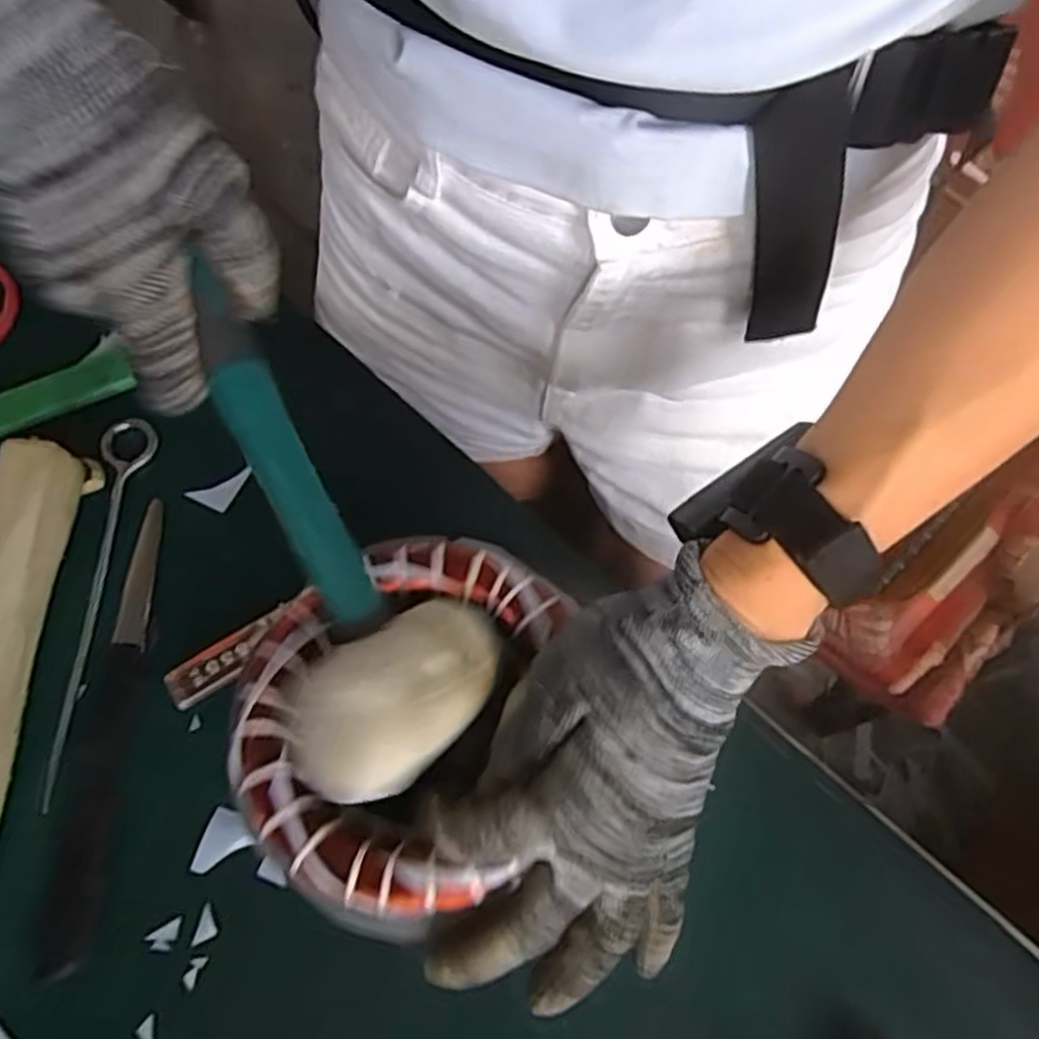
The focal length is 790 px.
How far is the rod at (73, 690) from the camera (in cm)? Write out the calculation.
Opposite edges: (152, 425), (40, 800)
True size parallel to the image plane ~ 22.0 cm
Size in pixels = sqrt((152 - 40)**2 + (800 - 425)**2) = 391 px
Distance = focal length * true size / size in pixels = 790 * 22.0 / 391 = 44.5 cm
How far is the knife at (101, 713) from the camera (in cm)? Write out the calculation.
Opposite edges: (152, 501), (64, 978)
True size parallel to the image plane ~ 25.9 cm
Size in pixels = sqrt((152 - 64)**2 + (978 - 501)**2) = 485 px
Distance = focal length * true size / size in pixels = 790 * 25.9 / 485 = 42.2 cm
